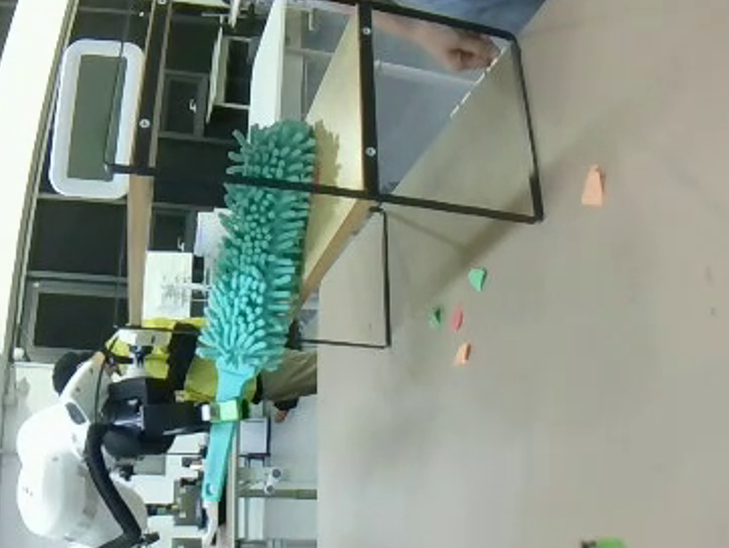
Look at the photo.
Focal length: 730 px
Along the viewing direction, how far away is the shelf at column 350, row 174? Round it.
60 cm
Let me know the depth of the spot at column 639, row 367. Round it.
46 cm
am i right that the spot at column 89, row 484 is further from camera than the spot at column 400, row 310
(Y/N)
N
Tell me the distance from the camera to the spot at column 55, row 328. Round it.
517 cm
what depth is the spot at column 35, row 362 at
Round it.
512 cm
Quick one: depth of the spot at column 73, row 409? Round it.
77 cm
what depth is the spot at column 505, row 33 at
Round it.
68 cm
